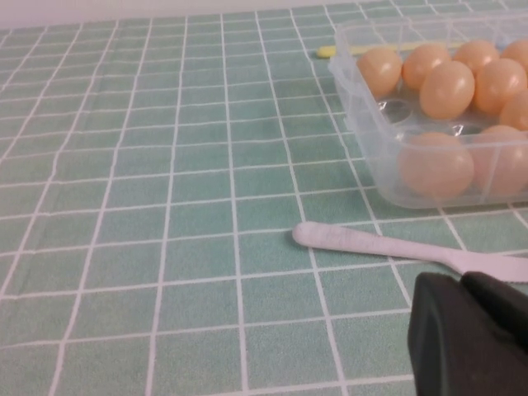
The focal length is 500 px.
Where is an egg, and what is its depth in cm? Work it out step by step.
Position in the image: (448, 87)
Endpoints: (447, 62), (447, 119)
Size in the image = 119 - 62 = 57 px
Real size: about 5.0 cm
Depth = focal length * real size / size in the image = 500 * 5.0 / 57 = 43.9 cm
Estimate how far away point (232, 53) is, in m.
0.62
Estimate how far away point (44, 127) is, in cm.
48.6
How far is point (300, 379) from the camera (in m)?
0.26
